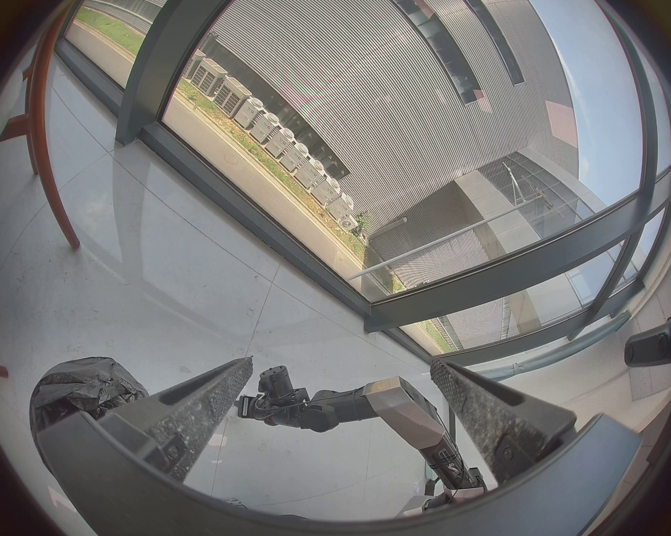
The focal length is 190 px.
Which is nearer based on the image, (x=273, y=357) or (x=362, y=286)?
(x=273, y=357)

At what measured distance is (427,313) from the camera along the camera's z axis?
0.861 metres

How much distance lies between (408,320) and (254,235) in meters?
0.824

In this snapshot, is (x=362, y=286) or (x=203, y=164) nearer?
(x=203, y=164)

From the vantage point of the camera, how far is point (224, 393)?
60 millimetres

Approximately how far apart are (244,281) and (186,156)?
0.471 meters

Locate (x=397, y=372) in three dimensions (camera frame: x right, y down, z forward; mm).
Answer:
(422, 706, 1137)

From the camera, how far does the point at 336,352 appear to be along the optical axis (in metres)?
0.787

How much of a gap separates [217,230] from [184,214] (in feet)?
0.381

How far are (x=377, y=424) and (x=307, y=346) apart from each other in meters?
0.644

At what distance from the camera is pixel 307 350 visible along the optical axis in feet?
2.215

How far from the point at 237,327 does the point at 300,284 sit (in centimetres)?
31.0

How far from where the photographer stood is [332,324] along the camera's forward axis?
825mm

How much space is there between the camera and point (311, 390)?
24.57 inches

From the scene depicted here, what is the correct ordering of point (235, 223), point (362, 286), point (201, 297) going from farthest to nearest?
point (362, 286) > point (235, 223) > point (201, 297)

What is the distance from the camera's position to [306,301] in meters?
0.752

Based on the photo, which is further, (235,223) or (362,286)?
(362,286)

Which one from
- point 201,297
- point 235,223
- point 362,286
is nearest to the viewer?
point 201,297

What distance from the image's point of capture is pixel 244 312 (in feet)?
1.774

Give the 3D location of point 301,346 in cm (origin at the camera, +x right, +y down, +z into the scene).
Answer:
(-12.7, 29.1, 66.1)

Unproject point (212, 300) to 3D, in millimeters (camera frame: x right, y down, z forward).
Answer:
(-353, 93, 477)

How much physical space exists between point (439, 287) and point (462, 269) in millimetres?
149

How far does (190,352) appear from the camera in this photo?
1.265ft
